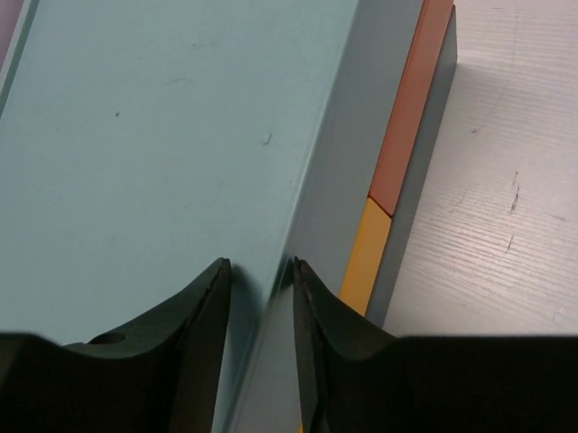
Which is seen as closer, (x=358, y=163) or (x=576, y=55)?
(x=358, y=163)

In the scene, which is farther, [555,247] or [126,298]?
[555,247]

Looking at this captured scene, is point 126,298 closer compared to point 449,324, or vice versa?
point 126,298

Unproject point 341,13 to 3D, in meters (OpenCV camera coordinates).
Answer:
(0.020, -0.077, 0.150)

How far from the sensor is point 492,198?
328 millimetres

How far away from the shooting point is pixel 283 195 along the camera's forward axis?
0.147 m

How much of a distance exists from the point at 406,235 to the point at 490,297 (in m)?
0.082

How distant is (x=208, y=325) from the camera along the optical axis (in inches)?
3.98

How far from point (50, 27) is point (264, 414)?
24.9cm

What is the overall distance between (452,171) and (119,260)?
0.284m

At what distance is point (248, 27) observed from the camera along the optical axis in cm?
16.8

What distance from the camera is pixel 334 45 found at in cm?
14.9

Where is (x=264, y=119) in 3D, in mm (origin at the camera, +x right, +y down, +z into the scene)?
(-10, -39, 156)

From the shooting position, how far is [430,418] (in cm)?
3.0

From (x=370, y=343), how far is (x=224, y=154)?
4.32 inches

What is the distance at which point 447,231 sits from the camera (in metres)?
0.338

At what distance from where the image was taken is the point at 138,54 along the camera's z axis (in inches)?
7.70
